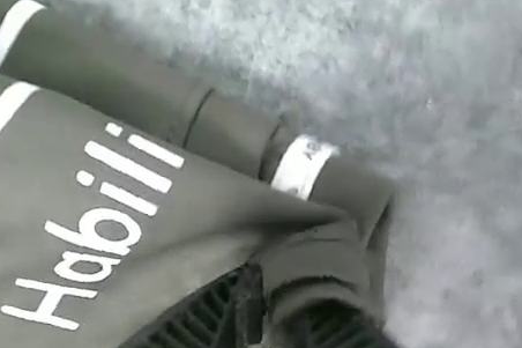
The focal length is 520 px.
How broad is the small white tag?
The small white tag has a width of 1.0cm.
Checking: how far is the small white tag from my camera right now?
Relative to the camera, the small white tag sits at a depth of 13.2cm.
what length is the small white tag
The maximum extent of the small white tag is roughly 1.5cm.
